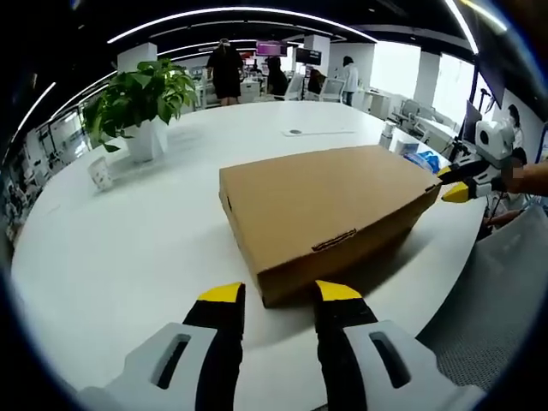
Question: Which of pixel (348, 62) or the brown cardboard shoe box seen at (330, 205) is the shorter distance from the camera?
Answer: The brown cardboard shoe box seen at (330, 205)

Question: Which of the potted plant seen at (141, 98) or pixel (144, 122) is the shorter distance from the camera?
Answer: The potted plant seen at (141, 98)

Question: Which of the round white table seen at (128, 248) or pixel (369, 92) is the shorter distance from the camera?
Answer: The round white table seen at (128, 248)

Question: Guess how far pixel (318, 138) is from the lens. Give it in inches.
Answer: About 21.4 inches

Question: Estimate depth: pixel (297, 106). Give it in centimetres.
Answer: About 91.4 centimetres

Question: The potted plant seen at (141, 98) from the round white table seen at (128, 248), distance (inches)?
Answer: About 13.7 inches

